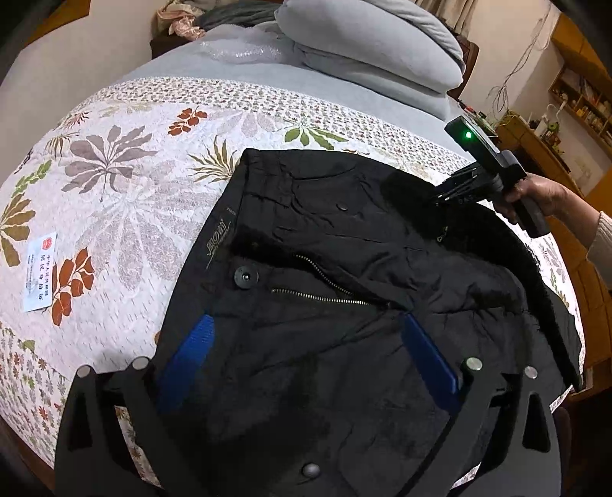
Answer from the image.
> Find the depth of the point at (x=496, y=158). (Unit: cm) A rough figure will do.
22 cm
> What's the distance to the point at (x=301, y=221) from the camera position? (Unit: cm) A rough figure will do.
24 cm
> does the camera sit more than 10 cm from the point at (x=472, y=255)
Yes
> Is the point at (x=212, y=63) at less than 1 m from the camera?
Yes
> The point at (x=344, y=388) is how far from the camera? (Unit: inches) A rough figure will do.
7 in
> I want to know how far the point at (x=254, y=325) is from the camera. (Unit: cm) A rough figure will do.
20 cm
